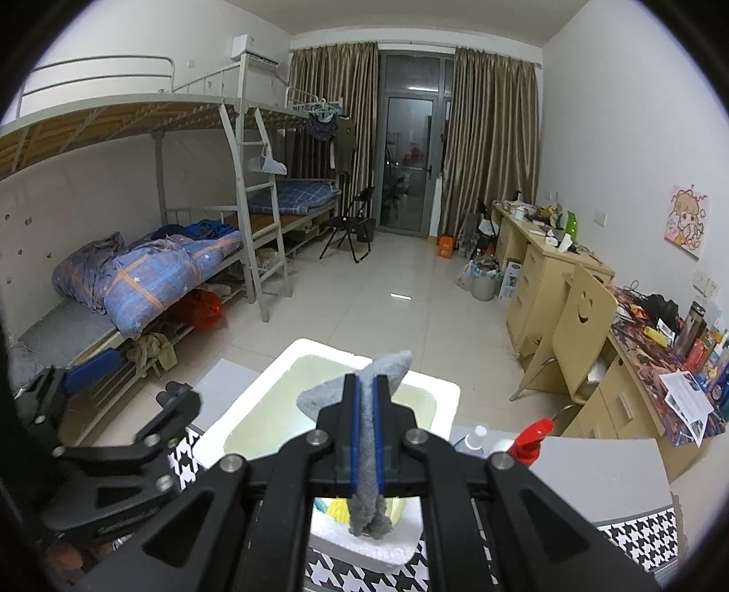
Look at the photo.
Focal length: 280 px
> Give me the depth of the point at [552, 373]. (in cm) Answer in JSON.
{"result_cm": 126.2}
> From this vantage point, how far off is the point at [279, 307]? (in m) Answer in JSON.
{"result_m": 2.032}
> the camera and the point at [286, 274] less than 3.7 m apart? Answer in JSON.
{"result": true}
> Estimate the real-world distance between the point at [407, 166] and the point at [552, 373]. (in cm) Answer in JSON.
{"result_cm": 306.1}
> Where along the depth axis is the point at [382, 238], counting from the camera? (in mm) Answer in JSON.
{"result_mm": 3574}
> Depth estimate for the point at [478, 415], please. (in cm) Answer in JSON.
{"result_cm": 129.0}
